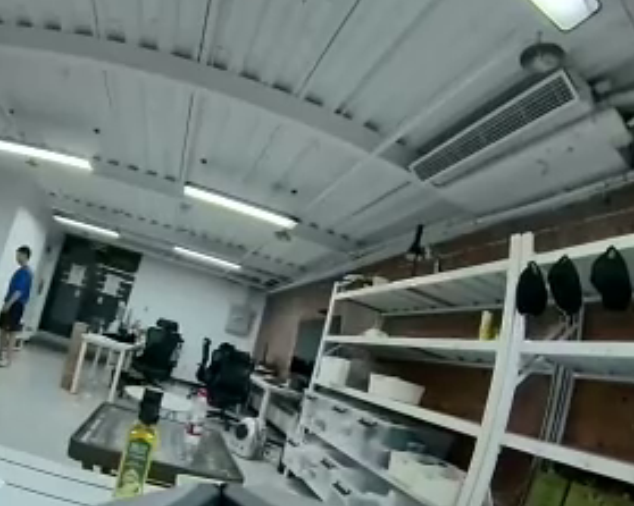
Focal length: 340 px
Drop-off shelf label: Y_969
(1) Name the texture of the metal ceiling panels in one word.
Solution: Ribbed
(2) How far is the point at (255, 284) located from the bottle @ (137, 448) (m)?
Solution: 5.0 meters.
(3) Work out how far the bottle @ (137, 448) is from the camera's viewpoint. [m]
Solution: 0.4 meters.
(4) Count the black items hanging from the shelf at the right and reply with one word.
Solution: Three
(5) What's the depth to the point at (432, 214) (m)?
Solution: 3.7 meters.
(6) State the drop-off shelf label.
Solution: Y_969
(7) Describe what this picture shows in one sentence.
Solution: A tilted view of a workshop-like room with white metal shelves on the right, black office chairs and tables, a bottle of yellowish liquid in the foreground, and a person standing at the far left.
